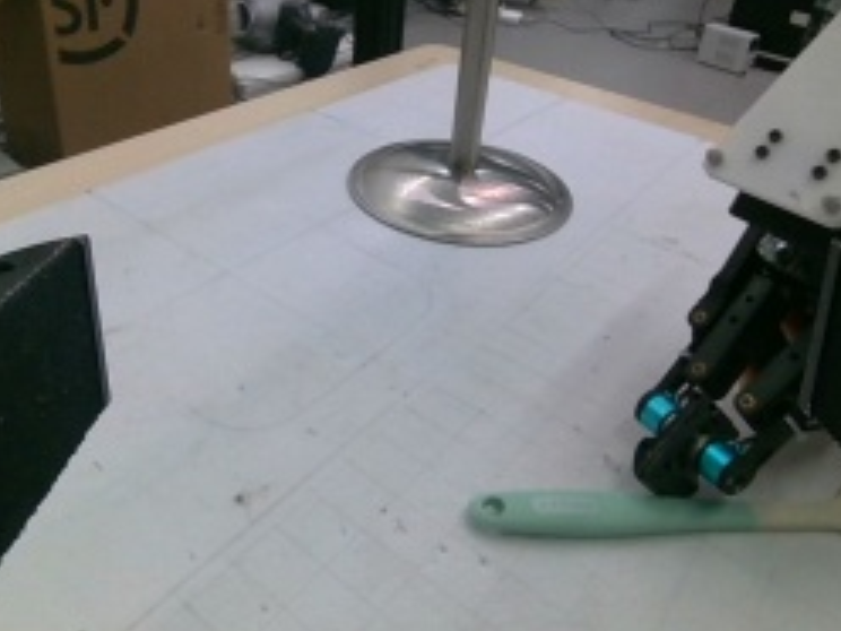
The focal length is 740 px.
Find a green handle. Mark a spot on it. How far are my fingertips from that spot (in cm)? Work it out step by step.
Where the fingertips would meet: pixel (442, 276), depth ≈ 11.4 cm
Green handle: pixel (561, 513), depth ≈ 26.7 cm
Forward = object depth − fingertip depth = 26.7 − 11.4 = 15.3 cm
Right of the fingertips ≈ 5.6 cm
Down from the fingertips ≈ 9.7 cm
Distance = √(forward² + right² + down²) = √(15.3² + 5.6² + 9.7²) = 19.0 cm
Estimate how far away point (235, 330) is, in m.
0.354
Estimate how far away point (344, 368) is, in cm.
33.5
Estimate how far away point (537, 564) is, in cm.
25.2
